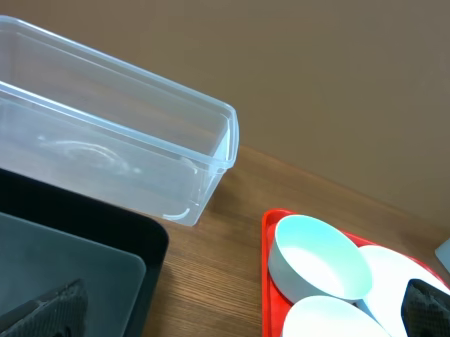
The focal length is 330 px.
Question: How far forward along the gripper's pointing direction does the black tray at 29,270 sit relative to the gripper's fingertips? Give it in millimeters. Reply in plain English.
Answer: The remaining forward travel before the fingers are even with the black tray at 29,270 is 121 mm.

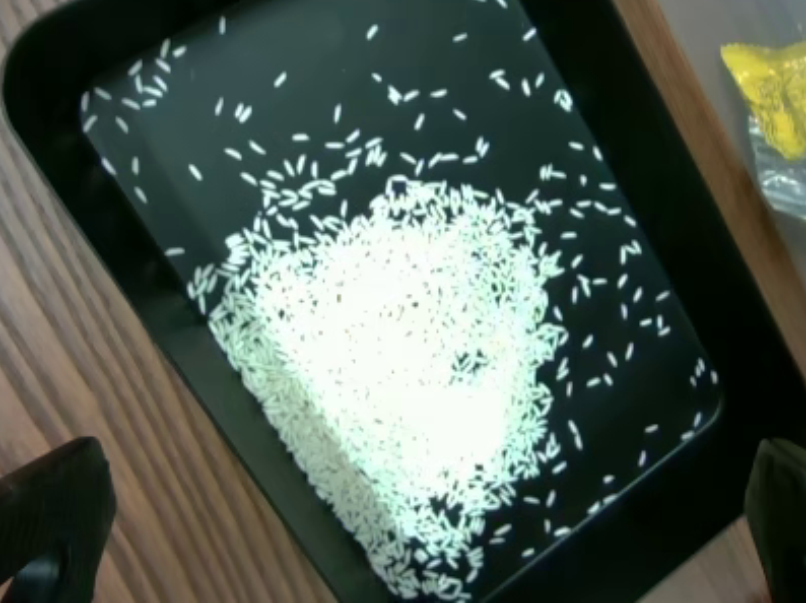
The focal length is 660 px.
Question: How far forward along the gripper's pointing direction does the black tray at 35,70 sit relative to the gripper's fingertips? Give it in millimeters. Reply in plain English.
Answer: The remaining forward travel before the fingers are even with the black tray at 35,70 is 127 mm.

